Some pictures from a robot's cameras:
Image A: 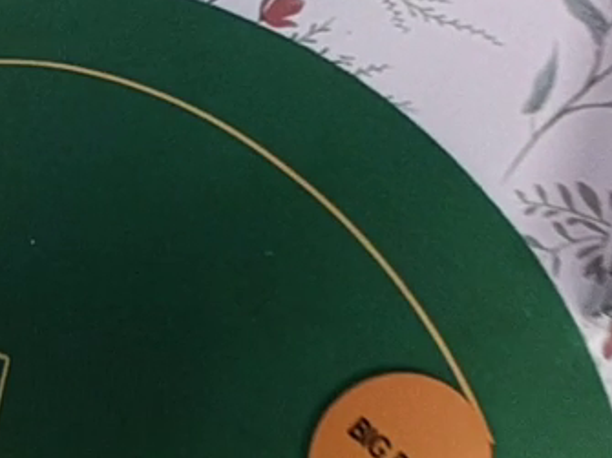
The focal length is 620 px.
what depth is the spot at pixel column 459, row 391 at The spot at pixel column 459, row 391 sits about 6.3 inches away.
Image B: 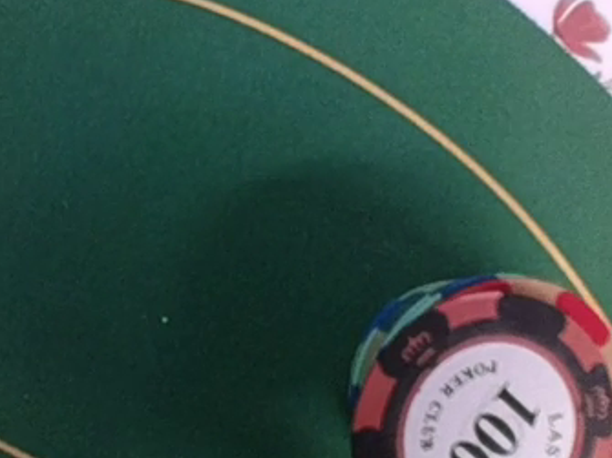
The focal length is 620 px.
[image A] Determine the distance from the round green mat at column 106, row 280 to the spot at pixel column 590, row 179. Roughly 5.8 inches in a straight line.
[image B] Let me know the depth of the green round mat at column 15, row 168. The camera is 4.5 inches from the green round mat at column 15, row 168.
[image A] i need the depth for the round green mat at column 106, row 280 Roughly 6.9 inches from the viewpoint.
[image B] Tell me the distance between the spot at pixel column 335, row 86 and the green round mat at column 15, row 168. 2.6 inches
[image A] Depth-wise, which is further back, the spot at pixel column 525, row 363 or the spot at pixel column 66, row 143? The spot at pixel column 66, row 143 is farther.
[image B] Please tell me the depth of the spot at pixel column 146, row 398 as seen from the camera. About 4.4 inches.
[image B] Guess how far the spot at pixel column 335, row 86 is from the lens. I'd estimate 4.8 inches.
